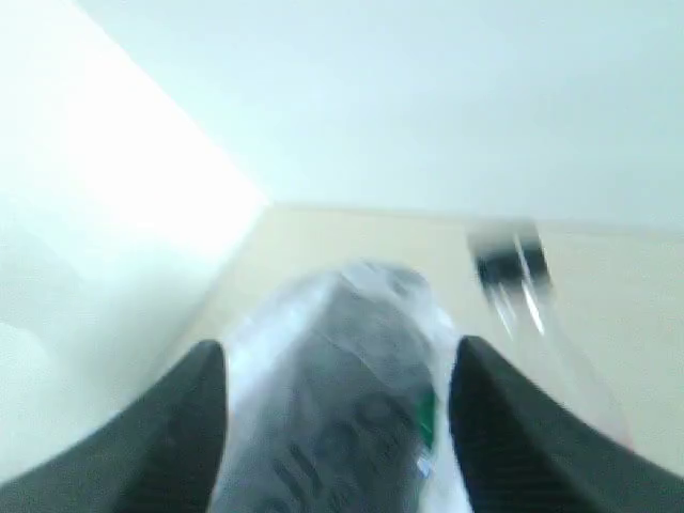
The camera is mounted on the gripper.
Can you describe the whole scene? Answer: Two dark gripper fingers come in from the bottom of a blurry, washed-out view. Between them is a dark item that looks wrapped in shiny clear plastic, and to the right is a clear, bottle-like item with a dark top. They rest on a pale beige surface with whitish walls or panels around it.
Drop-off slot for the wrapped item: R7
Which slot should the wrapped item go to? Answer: The wrapped item should go to slot R7.
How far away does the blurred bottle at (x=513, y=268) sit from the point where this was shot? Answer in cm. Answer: 60.3
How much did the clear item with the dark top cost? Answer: I can't tell its price from the photo.
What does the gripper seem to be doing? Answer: It seems to be reaching for or picking up an item wrapped in clear plastic.
